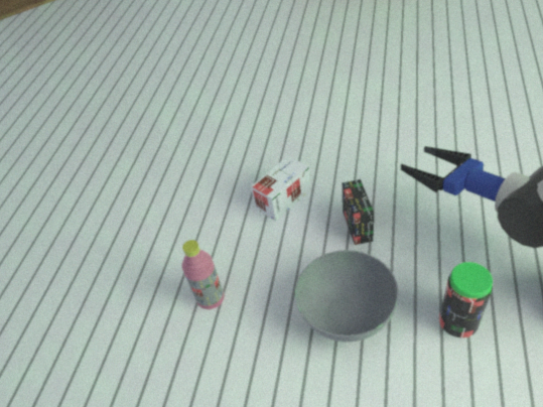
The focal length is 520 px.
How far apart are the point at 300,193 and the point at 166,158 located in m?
0.40

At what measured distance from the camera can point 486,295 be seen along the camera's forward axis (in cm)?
85.1

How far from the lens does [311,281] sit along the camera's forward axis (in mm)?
1027

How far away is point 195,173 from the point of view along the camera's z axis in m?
1.35

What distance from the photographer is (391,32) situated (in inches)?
67.37

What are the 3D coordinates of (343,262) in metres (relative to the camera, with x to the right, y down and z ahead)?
(0.146, 0.120, 1.039)

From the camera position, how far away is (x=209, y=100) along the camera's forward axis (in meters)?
1.57

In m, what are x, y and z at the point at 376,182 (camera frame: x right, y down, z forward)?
(0.256, -0.050, 1.250)

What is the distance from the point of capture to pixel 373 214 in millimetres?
1061

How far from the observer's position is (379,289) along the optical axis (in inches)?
39.76

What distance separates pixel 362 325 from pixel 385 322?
0.09 m

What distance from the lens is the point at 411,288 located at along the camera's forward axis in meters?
1.03

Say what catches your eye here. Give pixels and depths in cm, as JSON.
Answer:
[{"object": "box", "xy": [281, 187], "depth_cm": 116.8}, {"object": "bottle", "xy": [201, 276], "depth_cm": 97.8}, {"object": "bowl", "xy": [347, 295], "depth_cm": 103.6}]
